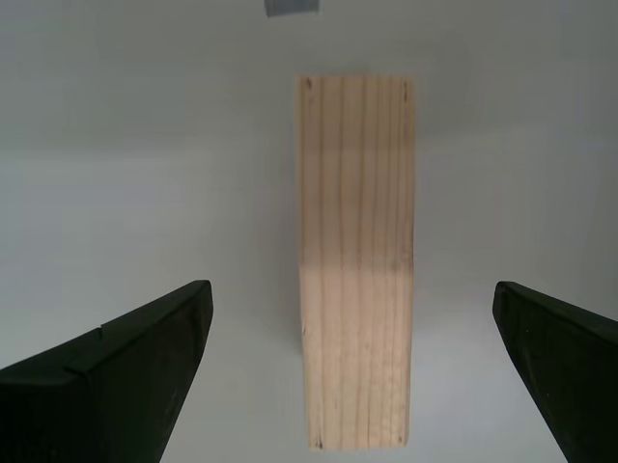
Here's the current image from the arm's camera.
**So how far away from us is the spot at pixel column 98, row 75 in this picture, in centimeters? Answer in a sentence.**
The z-distance from the camera to the spot at pixel column 98, row 75 is 17.2 centimetres.

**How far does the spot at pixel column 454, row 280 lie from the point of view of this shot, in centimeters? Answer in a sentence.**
The camera depth at the spot at pixel column 454, row 280 is 19.1 centimetres.

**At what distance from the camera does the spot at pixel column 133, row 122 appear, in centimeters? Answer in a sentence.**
Judging by eye, the spot at pixel column 133, row 122 is 17.6 centimetres from the camera.

